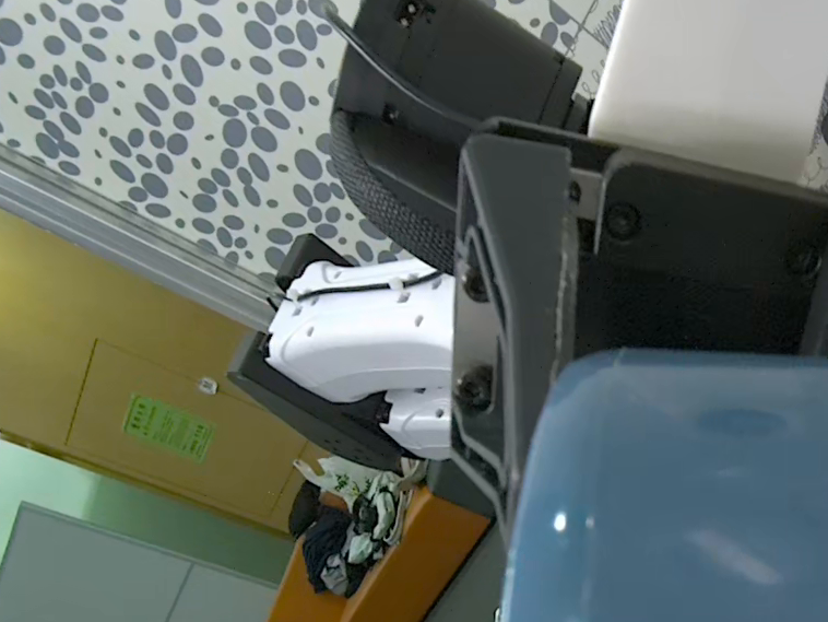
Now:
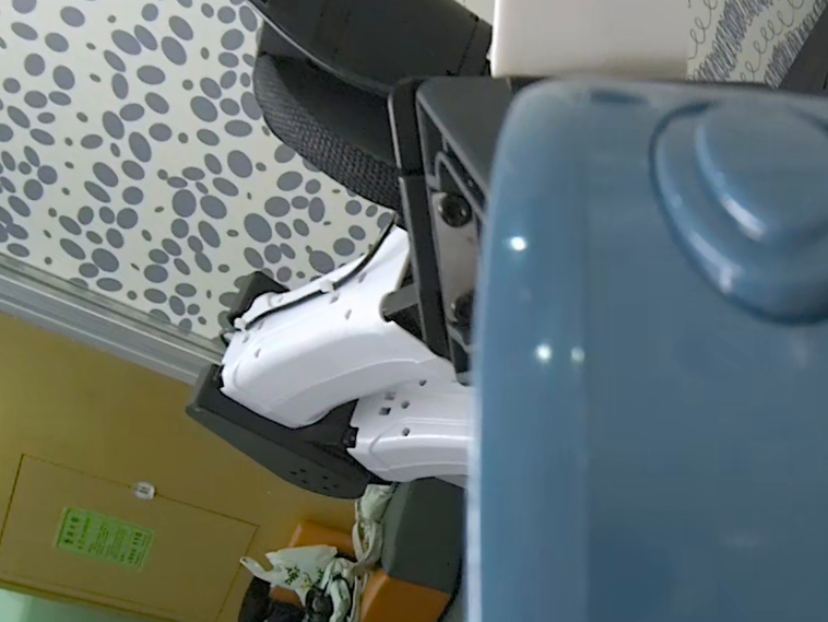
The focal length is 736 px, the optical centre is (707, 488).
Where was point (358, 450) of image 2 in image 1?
[392, 426]
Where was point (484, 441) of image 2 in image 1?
moved
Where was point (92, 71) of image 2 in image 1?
out of view
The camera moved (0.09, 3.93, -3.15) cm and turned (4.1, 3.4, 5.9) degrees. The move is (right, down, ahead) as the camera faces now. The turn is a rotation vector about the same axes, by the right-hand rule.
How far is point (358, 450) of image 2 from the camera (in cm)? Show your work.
Same point in image 1: (392, 426)
Lens distortion: small
Corrected for the turn = (392, 426) rotated by (-4.1, -3.4, -5.9) degrees = (337, 514)
Parallax in y = 514 − 450 = 64 px
Pixels from centre = 514 − 488 = 26 px
Depth = (focal length × move down − pixels from centre × move ahead) ÷ parallax = (736 × 3.93 − 26 × (-3.15)) ÷ 64 = (2892.48 − (-81.9)) ÷ 64 = 2974.38 ÷ 64 = 46.5 cm
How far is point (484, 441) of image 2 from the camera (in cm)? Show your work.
Same point in image 1: it moved, so can't triangulate
Depth ≈ 5.8 cm
